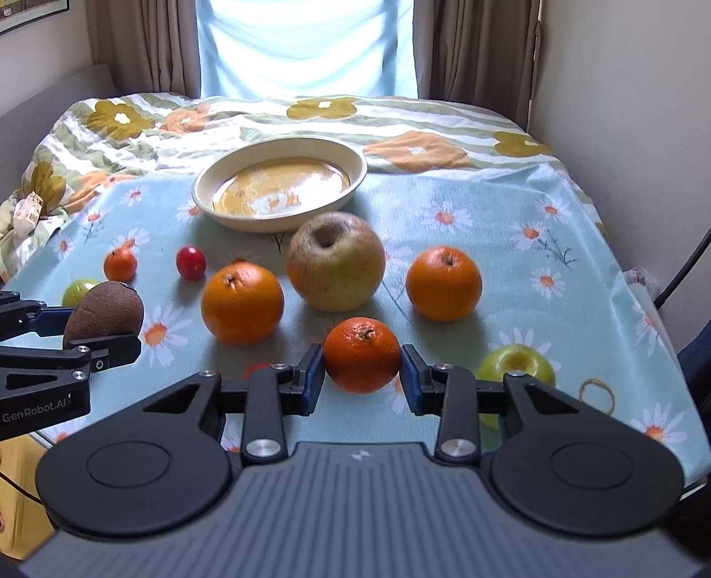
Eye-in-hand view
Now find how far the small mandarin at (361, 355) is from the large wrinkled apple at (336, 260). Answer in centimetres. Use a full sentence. distance from the large wrinkled apple at (336, 260) to the small mandarin at (361, 355) is roughly 10.0 cm
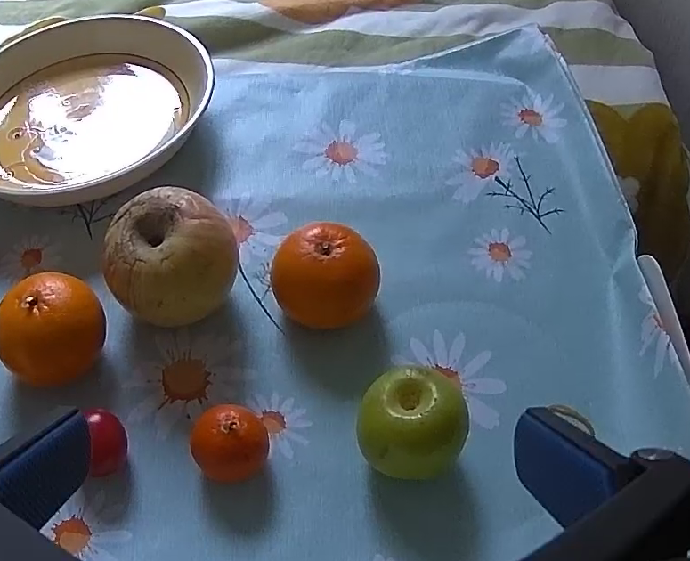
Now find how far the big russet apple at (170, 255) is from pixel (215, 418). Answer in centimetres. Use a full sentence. distance from pixel (215, 418) to the big russet apple at (170, 255) is roughly 8.1 cm
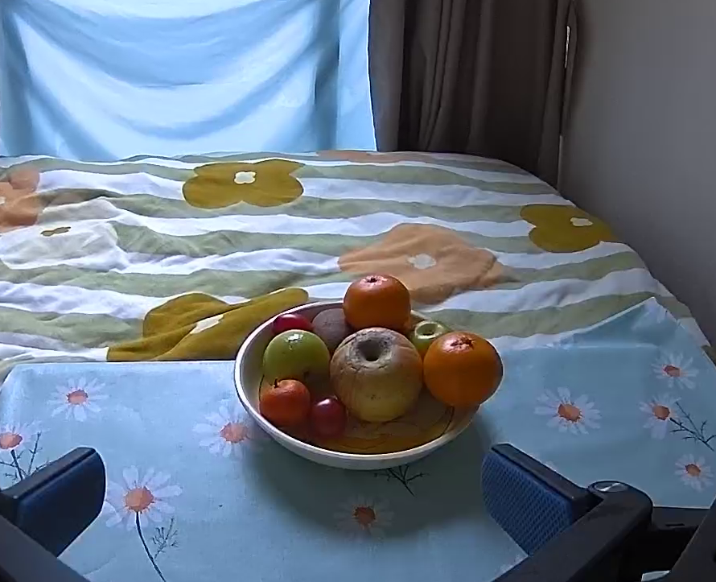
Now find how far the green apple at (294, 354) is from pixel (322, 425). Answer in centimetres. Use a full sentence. distance from pixel (322, 425) to the green apple at (294, 354) is roughly 6.2 cm
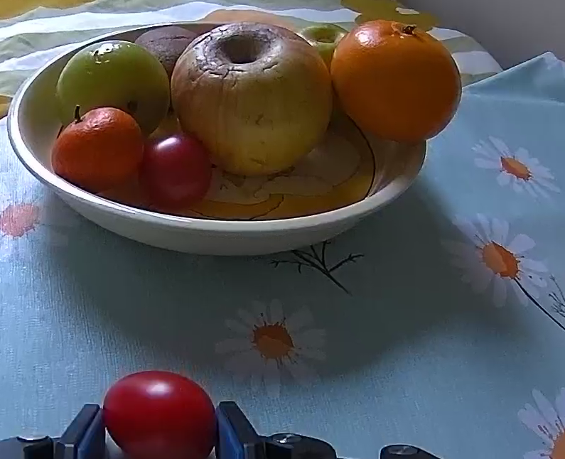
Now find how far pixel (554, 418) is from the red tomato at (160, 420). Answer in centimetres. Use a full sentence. distance from the red tomato at (160, 420) to pixel (554, 418) is roughly 15.6 cm
